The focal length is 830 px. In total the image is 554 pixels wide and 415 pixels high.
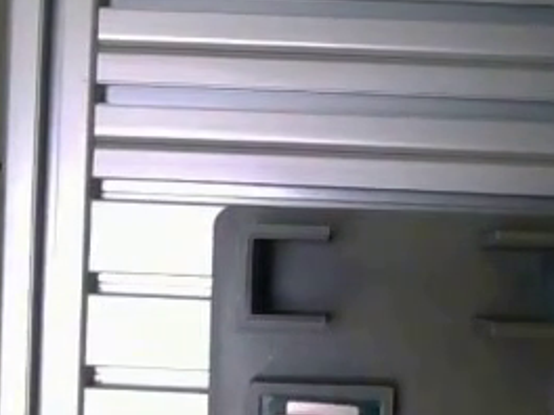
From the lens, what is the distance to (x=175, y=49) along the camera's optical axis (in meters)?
0.356

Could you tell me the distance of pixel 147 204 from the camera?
0.352 meters

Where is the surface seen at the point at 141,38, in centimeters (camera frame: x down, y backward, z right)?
(-7.0, -35.8, -5.6)

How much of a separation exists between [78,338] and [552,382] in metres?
0.198

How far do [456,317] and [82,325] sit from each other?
15.6cm

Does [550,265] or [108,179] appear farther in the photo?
[108,179]

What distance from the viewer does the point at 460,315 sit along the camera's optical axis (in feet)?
1.097

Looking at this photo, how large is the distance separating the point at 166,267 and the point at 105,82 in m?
0.081

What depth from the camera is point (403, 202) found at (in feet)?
1.145

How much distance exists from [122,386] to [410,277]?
12.9cm

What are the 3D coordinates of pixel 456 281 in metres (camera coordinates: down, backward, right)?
(0.031, -0.336, 0.073)

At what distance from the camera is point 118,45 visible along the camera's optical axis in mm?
359

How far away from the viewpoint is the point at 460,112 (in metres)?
0.348

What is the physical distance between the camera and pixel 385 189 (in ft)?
1.139

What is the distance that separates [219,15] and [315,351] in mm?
145

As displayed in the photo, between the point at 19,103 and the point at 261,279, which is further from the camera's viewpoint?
the point at 19,103

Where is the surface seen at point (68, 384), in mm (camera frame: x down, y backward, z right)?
(75, -348, -88)

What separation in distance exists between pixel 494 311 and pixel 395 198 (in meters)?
0.062

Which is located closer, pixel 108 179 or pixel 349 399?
pixel 349 399

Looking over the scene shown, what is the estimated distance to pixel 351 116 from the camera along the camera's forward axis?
35.0cm

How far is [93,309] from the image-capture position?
34.9 cm
